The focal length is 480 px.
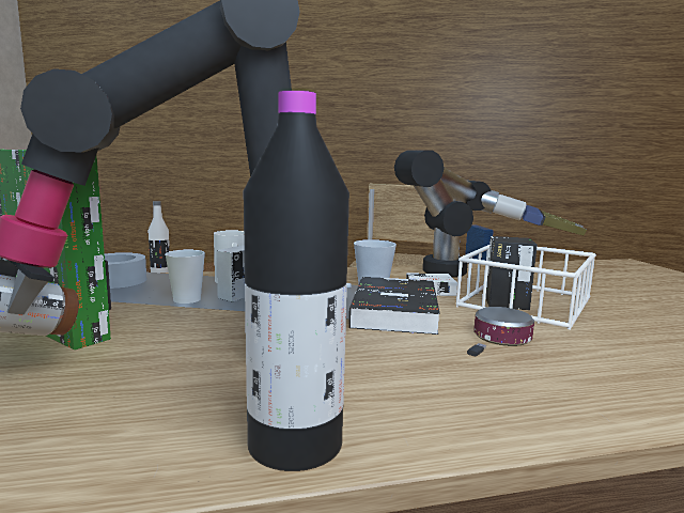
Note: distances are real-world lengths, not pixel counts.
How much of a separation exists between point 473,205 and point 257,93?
864 millimetres

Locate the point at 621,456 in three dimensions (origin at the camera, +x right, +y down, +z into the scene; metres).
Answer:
(0.262, 0.188, 0.448)

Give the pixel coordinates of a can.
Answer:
(503, 326)

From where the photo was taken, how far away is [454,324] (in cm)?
77.7

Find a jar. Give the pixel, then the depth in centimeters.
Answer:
(42,312), 51.9 centimeters

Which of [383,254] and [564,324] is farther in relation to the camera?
[383,254]

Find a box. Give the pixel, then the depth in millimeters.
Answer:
(502, 277), 858 millimeters

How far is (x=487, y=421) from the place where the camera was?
1.609 ft

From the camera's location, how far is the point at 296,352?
0.383 metres

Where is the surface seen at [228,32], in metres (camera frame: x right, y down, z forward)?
(-0.121, -0.238, 0.509)

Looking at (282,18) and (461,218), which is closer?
(282,18)

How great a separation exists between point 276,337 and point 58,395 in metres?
0.303

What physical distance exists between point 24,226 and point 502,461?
20.40 inches

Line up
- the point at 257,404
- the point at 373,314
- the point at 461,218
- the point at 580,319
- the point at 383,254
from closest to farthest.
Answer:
the point at 257,404 → the point at 373,314 → the point at 580,319 → the point at 383,254 → the point at 461,218

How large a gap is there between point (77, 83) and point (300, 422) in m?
0.394

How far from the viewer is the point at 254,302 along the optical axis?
1.271 ft

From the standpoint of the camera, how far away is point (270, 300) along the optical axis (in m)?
0.377

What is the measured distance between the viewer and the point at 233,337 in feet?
2.293

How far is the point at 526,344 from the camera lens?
69.9 cm

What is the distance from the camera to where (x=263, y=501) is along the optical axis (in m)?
0.371

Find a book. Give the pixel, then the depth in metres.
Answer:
(394, 306), 0.753 metres
